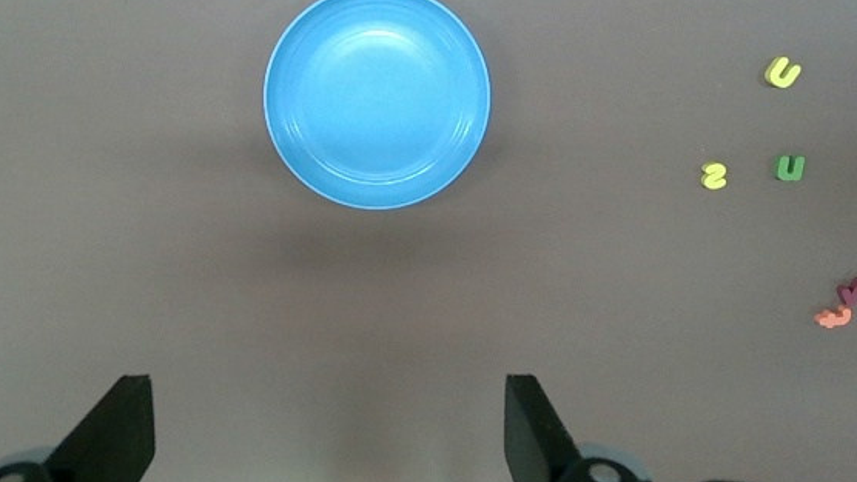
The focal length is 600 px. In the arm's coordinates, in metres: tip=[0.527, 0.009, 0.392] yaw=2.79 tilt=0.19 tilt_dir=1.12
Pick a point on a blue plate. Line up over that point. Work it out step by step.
Blue plate: pixel (378, 94)
Spot straight below the gripper: (364, 115)
Offset right in the image ≈ 0.012 m
Offset up in the image ≈ 0.018 m
Image right, in the arm's axes = (cos(yaw), sin(yaw)) = (cos(2.79), sin(2.79)) = (-0.939, 0.344)
Image up, in the arm's axes = (-sin(yaw), cos(yaw)) = (-0.344, -0.939)
Move = offset right × image right + offset up × image up = 0.012 × (-0.939, 0.344) + 0.018 × (-0.344, -0.939) = (-0.017, -0.013) m
Goal = tip + move = (0.527, 0.009) + (-0.017, -0.013) = (0.510, -0.004) m
Distance to move = √((-0.017)² + (-0.013)²) = 0.021 m
Lined up before moving (within 0.02 m)? 0.021 ≥ 0.02, so no
